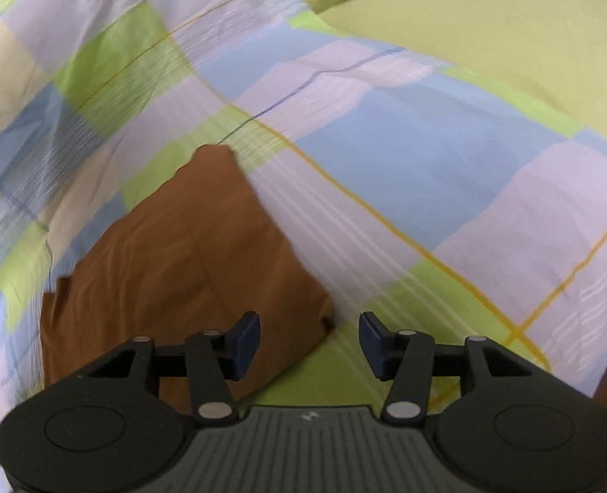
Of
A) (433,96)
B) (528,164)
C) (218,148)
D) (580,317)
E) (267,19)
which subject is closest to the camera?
(580,317)

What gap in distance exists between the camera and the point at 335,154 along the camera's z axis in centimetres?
24.0

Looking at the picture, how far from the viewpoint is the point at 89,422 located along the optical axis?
4.6 cm

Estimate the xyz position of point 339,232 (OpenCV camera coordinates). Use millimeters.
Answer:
(23, -9, 207)

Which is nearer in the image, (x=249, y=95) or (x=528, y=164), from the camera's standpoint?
(x=528, y=164)

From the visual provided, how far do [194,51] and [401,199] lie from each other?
394 mm

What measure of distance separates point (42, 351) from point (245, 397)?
263 millimetres

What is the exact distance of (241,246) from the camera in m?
0.228

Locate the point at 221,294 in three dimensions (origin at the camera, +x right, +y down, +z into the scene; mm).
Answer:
(-55, 32, 214)

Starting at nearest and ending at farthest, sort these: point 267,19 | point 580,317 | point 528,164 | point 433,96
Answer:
point 580,317, point 528,164, point 433,96, point 267,19

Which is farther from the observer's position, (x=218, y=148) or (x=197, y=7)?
(x=197, y=7)

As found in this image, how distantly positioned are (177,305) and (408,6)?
0.572 meters

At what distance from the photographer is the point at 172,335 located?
0.685ft

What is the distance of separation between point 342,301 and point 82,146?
0.431 m

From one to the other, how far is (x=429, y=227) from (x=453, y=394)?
100 mm

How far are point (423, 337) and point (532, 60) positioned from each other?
438 millimetres

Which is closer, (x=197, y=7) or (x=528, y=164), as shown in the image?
(x=528, y=164)

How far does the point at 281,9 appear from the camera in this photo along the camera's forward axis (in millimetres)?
403

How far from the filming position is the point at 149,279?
241 mm

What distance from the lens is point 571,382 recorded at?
0.118 meters

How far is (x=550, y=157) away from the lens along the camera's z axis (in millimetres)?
175

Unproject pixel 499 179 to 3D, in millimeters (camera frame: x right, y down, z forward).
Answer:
(128, -44, 182)

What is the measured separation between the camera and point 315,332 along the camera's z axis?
0.587 ft
